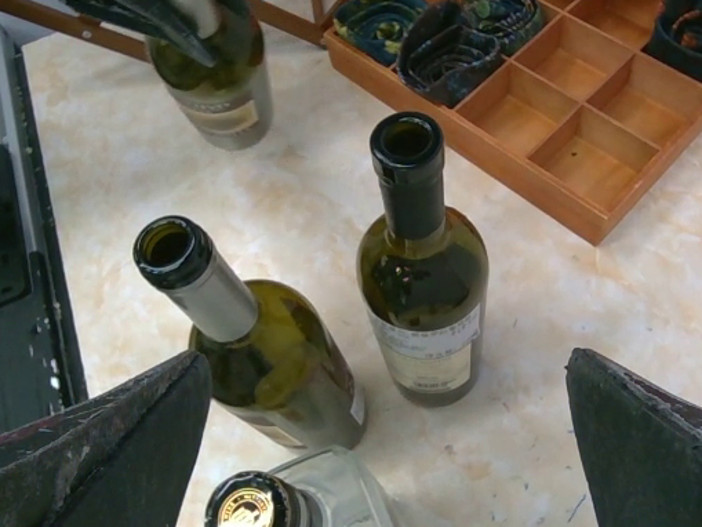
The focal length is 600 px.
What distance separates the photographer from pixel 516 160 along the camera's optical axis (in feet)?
1.689

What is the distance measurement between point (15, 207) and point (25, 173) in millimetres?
51

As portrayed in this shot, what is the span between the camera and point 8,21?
2.593ft

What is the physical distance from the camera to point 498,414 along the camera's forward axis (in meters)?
0.463

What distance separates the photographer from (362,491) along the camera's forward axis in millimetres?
274

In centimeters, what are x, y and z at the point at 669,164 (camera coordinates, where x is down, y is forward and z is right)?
(-9.0, 52.1, 29.1)

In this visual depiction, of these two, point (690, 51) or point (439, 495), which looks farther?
point (690, 51)

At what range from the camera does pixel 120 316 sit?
22.27 inches

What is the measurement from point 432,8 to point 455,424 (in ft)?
1.243

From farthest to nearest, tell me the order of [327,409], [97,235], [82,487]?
[97,235], [327,409], [82,487]

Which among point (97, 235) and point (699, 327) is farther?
point (97, 235)

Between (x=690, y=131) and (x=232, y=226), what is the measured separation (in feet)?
1.406

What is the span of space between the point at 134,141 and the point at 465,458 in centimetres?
47.5

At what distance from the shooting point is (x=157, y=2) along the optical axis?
0.305 meters

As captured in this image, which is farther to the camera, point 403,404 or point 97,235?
point 97,235

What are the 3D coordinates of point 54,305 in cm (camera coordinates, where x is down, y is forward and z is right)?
(4.0, 58.6, -27.8)

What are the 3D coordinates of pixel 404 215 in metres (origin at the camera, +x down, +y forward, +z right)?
(-0.021, 0.267, 0.025)

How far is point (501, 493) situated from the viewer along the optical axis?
0.436 m

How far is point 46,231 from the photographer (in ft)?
2.104

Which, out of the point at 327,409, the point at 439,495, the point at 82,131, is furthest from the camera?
the point at 82,131

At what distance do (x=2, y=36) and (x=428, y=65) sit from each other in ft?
1.812

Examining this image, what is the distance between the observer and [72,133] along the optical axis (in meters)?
0.684

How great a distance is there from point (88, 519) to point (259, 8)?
0.613 metres
